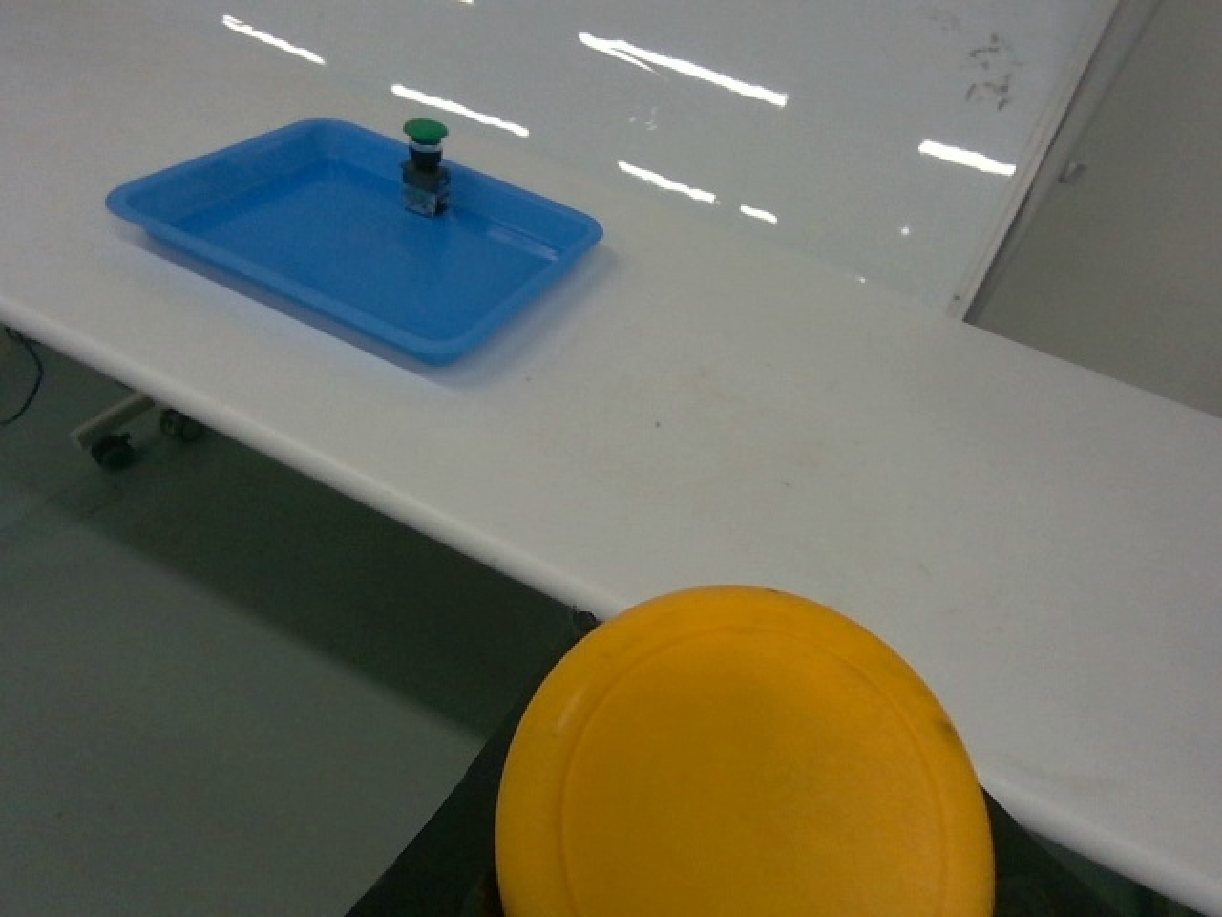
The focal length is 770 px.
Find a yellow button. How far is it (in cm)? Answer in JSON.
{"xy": [745, 767], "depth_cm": 6.3}
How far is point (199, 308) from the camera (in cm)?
55.3
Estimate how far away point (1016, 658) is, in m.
0.467
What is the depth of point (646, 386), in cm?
58.5
